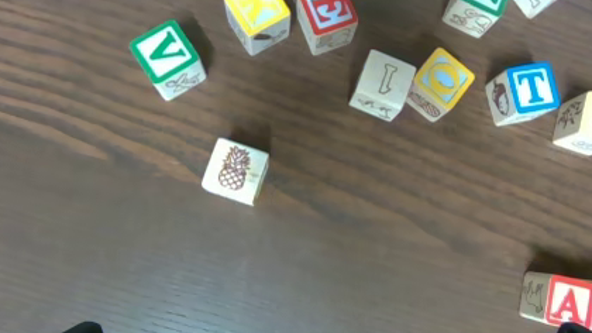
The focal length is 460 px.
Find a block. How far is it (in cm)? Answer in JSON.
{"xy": [162, 48], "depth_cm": 26.0}
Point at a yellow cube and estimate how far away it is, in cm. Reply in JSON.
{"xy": [441, 82], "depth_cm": 27.8}
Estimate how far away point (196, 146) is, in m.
0.286
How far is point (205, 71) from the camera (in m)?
0.292
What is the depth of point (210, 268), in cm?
27.9
